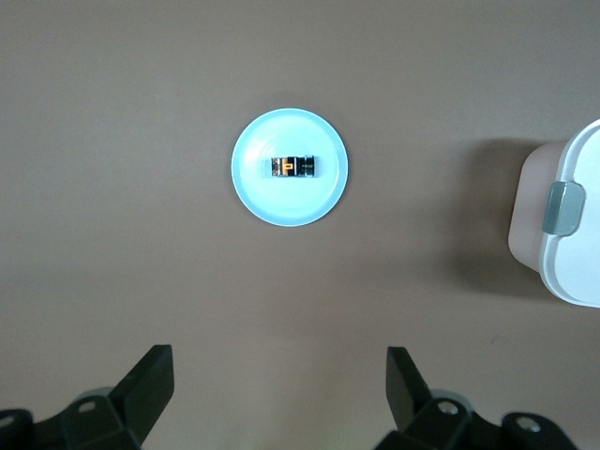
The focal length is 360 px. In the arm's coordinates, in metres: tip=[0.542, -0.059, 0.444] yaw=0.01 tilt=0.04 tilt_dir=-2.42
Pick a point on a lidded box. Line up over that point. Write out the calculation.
Lidded box: at (572, 226)
Where the gripper would land: (305, 235)
Offset right in the image ≈ 0.331 m
Offset up in the image ≈ 0.026 m
Image right, in the arm's axes = (cos(yaw), sin(yaw)) = (cos(0.01), sin(0.01)) = (1.000, 0.010)
Image up, in the arm's axes = (-sin(yaw), cos(yaw)) = (-0.010, 1.000)
Move = offset right × image right + offset up × image up = 0.331 × (1.000, 0.010) + 0.026 × (-0.010, 1.000) = (0.331, 0.029) m
New position = tip + move = (0.542, -0.059) + (0.331, 0.029) = (0.873, -0.030) m
Length of the move = √(0.331² + 0.029²) = 0.332 m
Lined up before the move (within 0.02 m)? 0.332 ≥ 0.02, so no
